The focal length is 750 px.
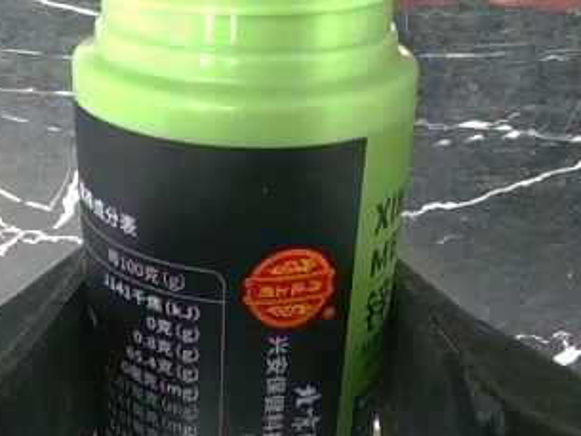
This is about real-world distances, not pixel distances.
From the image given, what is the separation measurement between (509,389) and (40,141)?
0.128m

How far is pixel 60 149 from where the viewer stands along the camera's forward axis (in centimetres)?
17.4

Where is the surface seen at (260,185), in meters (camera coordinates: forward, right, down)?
(0.090, -0.004, -0.004)

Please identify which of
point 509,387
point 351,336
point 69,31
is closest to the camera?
point 509,387

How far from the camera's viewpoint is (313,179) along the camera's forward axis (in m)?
0.091

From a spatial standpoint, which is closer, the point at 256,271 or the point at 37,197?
the point at 256,271

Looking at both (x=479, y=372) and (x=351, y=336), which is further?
(x=351, y=336)

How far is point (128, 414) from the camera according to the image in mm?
112

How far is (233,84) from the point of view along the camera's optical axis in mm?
86

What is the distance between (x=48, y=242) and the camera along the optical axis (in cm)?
18.9

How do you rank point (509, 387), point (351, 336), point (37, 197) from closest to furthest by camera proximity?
point (509, 387) → point (351, 336) → point (37, 197)

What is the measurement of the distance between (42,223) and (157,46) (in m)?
0.112

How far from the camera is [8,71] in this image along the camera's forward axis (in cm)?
16.3

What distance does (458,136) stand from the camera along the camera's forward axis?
0.570 feet

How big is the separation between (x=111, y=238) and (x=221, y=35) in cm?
3.3

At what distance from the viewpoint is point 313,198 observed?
0.092 m

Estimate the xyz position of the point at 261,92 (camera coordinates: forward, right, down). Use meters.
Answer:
(0.086, -0.003, -0.015)

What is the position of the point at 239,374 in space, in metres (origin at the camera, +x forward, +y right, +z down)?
(0.102, -0.007, 0.021)

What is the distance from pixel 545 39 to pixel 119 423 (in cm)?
11.7

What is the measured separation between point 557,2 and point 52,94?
107mm

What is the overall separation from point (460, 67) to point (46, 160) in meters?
0.098

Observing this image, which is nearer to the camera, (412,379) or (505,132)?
(412,379)

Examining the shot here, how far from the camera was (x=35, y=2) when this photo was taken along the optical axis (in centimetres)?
15.4
